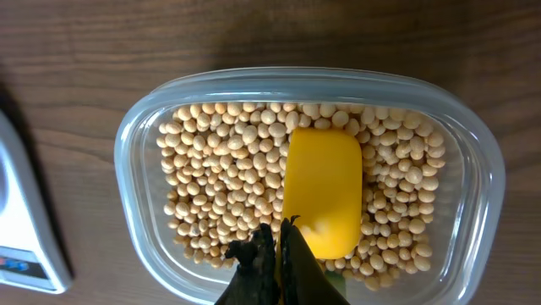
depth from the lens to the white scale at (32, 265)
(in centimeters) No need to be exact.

Roughly 26 centimeters from the viewpoint.

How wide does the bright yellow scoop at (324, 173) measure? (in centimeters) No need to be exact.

3 centimeters, roughly.

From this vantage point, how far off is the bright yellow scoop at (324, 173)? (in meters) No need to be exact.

0.12 meters.

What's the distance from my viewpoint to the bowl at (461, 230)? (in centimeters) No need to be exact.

Approximately 11 centimeters.

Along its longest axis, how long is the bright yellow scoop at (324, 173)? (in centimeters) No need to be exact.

About 6 centimeters, I think.

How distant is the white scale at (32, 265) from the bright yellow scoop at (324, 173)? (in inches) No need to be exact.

roughly 12 inches

